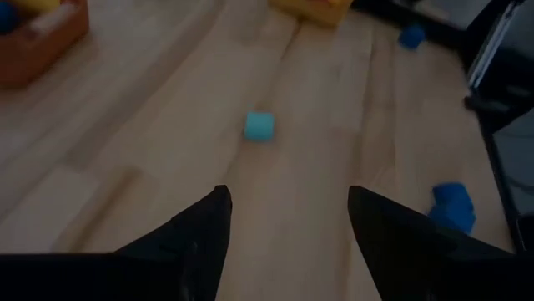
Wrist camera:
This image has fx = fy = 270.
Relative to the jaws and in their own frame, the yellow bin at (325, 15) is 3.4 in right, 4.7 in up and 16.6 in forward.
The distance separating the small light blue block at (260, 120) from the fingertips is 7.6 in.
